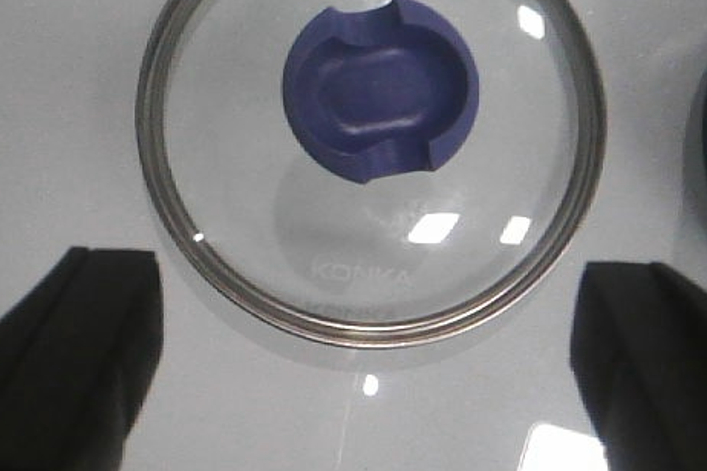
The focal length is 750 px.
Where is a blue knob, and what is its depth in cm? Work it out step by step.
Position in the image: (378, 83)
Opposite edges: (285, 105), (476, 74)
Size in pixels = √((476 − 285)² + (105 − 74)²) = 193 px
Physical size ≈ 5.9 cm
Depth = focal length × physical size / size in pixels = 750 × 5.9 / 193 = 22.9 cm
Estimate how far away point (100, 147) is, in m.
0.28
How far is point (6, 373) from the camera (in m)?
0.08
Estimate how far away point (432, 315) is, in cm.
27.6
